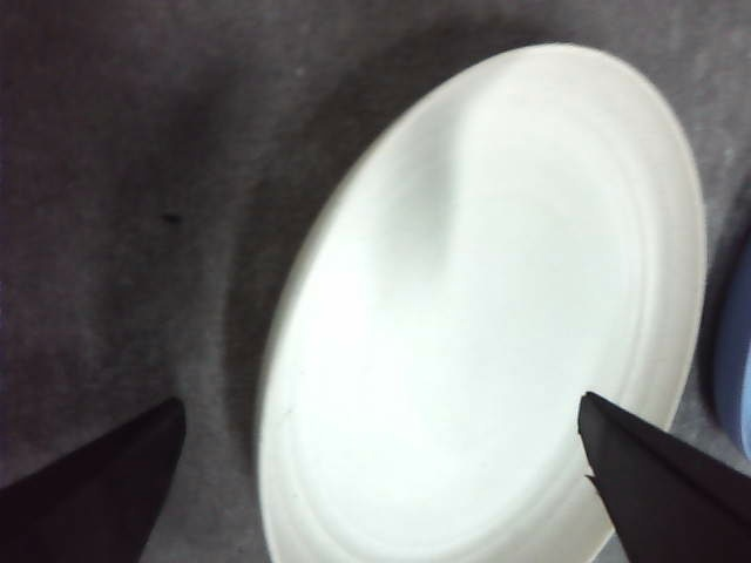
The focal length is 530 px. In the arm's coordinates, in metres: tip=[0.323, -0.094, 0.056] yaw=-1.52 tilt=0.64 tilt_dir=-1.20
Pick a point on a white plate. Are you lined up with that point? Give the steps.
White plate: at (501, 264)
Spot straight below the gripper: (319, 371)
Offset right in the picture ≈ 0.076 m
Offset up in the picture ≈ 0.023 m
Picture right, in the arm's axes = (cos(yaw), sin(yaw)) = (cos(-1.52), sin(-1.52)) = (0.051, -0.999)
Picture up, in the arm's axes = (-sin(yaw), cos(yaw)) = (0.999, 0.051)
Move = offset right · picture right + offset up · picture up = 0.076 · (0.051, -0.999) + 0.023 · (0.999, 0.051) = (0.027, -0.075) m
Goal = tip + move = (0.323, -0.094) + (0.027, -0.075) = (0.350, -0.169) m
Distance to move = √(0.027² + (-0.075)²) = 0.080 m
Lined up (within 0.02 m)? 0.080 ≥ 0.02, so no
